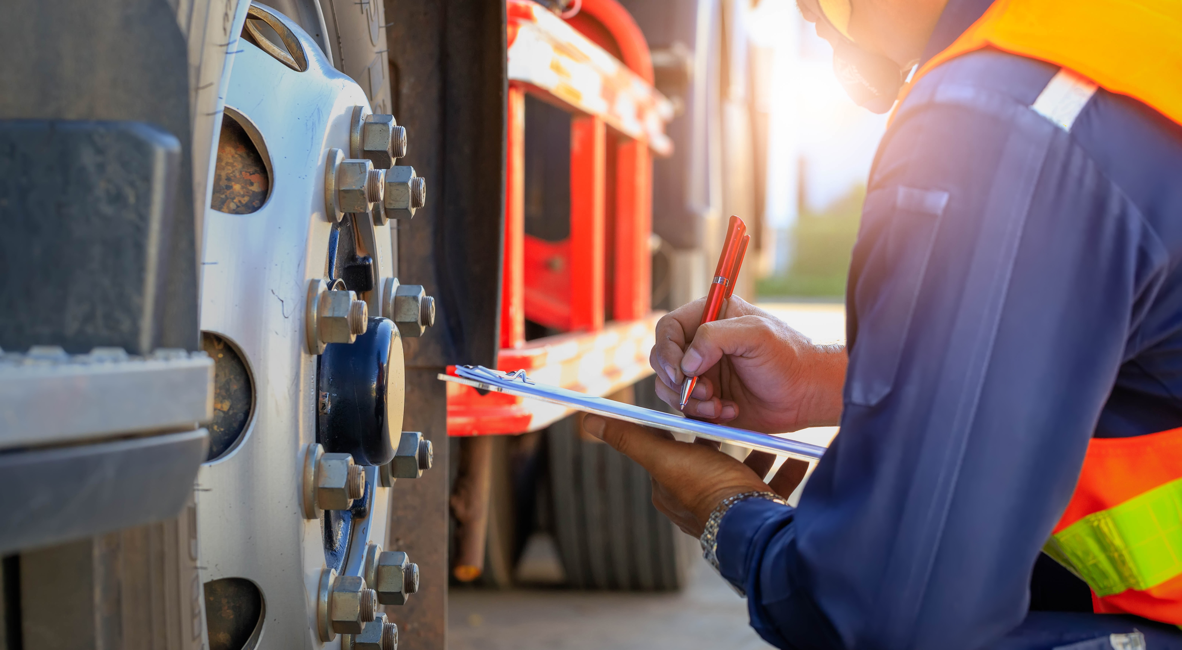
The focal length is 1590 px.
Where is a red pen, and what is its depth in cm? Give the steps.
Pixel: (721, 284)
Opposite edges: (681, 407), (740, 220)
Apparent span = √((740 - 681)² + (407 - 220)²) = 196 px
True span ≈ 15.7 cm
Distance = focal length · true span / apparent span = 1590 · 15.7 / 196 = 127.4 cm
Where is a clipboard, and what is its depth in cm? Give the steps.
Pixel: (627, 411)
Opposite edges: (439, 376), (818, 454)
Apparent span = √((818 - 439)² + (454 - 376)²) = 387 px
True span ≈ 27.2 cm
Distance = focal length · true span / apparent span = 1590 · 27.2 / 387 = 111.8 cm
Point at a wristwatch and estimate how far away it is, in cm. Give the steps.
Pixel: (718, 519)
Opposite edges: (706, 560), (753, 491)
Apparent span = √((753 - 706)² + (560 - 491)²) = 83 px
True span ≈ 5.6 cm
Distance = focal length · true span / apparent span = 1590 · 5.6 / 83 = 107.3 cm
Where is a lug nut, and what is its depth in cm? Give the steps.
Pixel: (332, 316)
Opposite edges: (314, 354), (345, 291)
Apparent span = √((345 - 314)² + (354 - 291)²) = 70 px
True span ≈ 4.5 cm
Distance = focal length · true span / apparent span = 1590 · 4.5 / 70 = 102.2 cm
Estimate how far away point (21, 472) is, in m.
0.732
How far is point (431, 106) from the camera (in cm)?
133.1
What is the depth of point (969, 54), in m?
0.944
